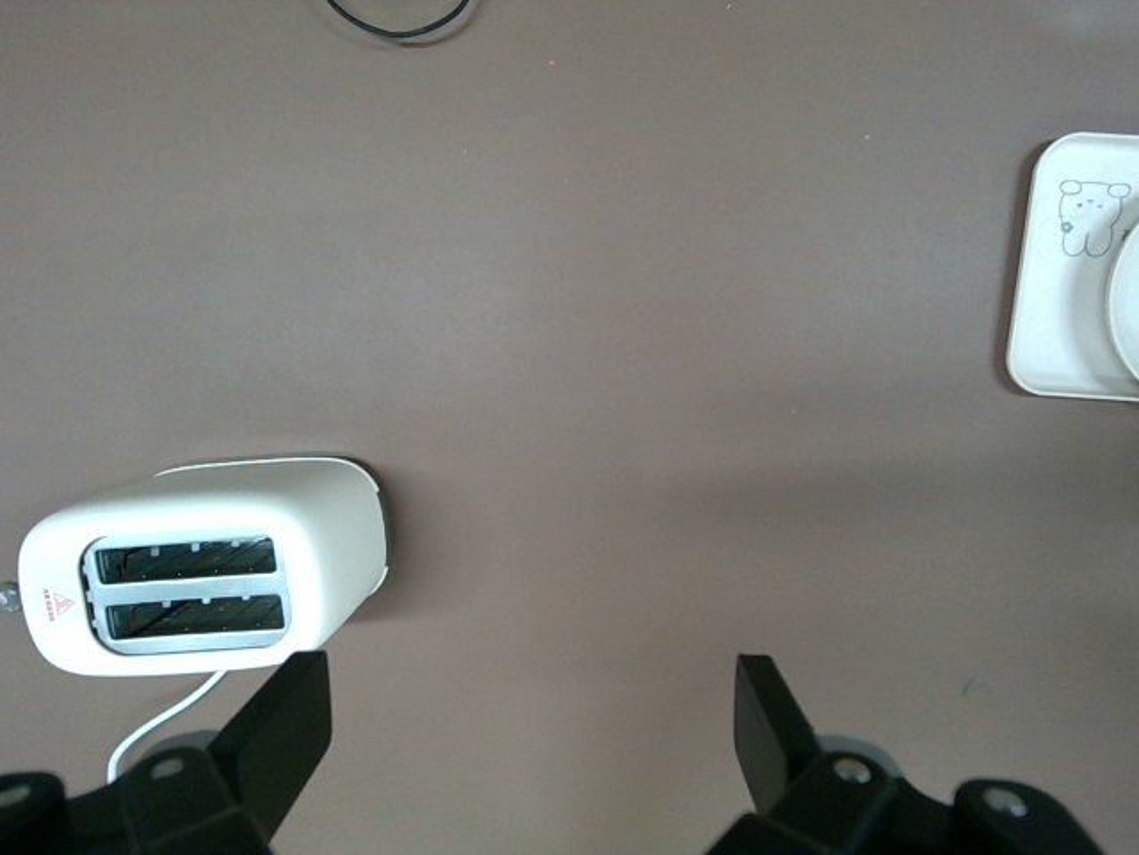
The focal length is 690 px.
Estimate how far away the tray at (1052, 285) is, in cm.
58.5
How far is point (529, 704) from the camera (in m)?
0.657
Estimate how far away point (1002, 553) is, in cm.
63.1
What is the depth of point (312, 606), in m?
0.488
